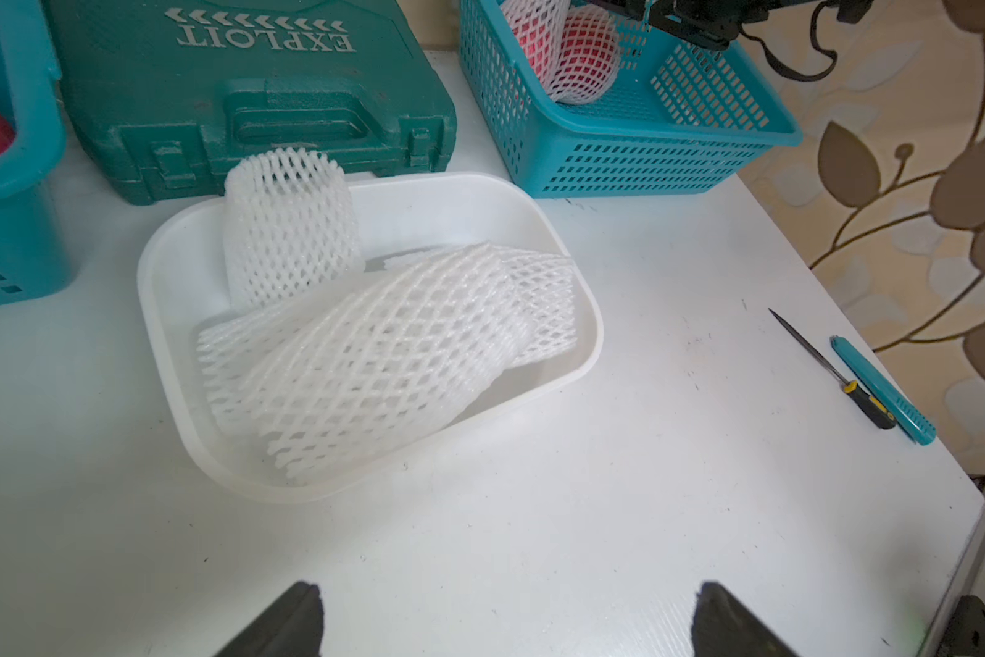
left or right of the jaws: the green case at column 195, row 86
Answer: Left, as far as I can tell.
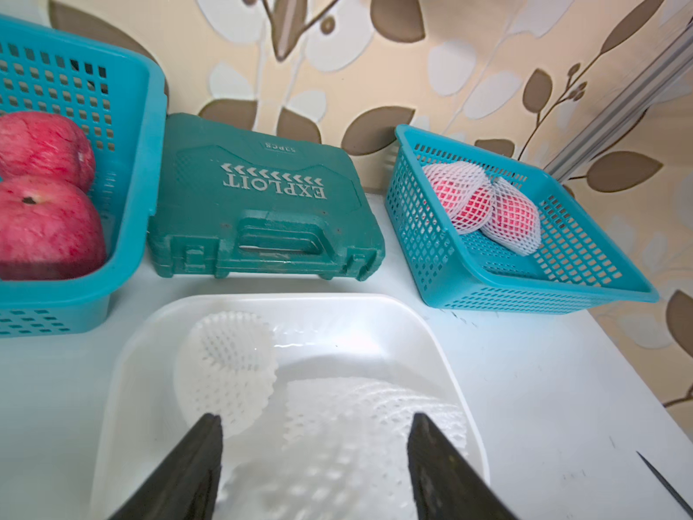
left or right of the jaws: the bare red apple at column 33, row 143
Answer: Left, as far as I can tell.
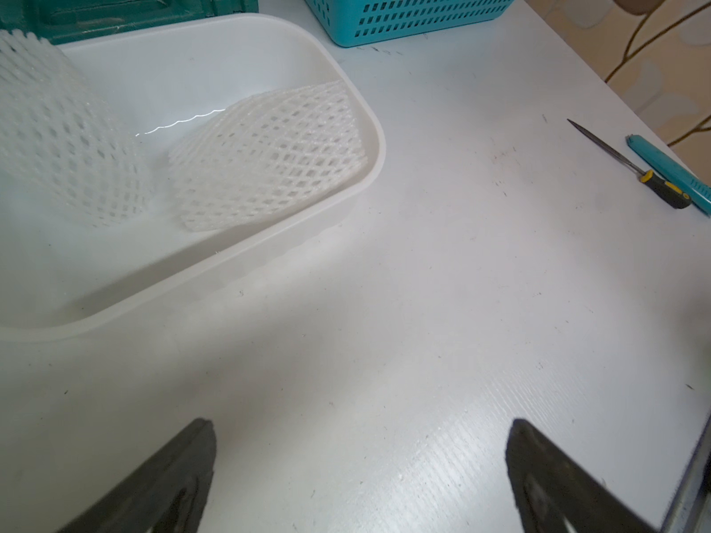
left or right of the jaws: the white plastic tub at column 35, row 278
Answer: Left, as far as I can tell.
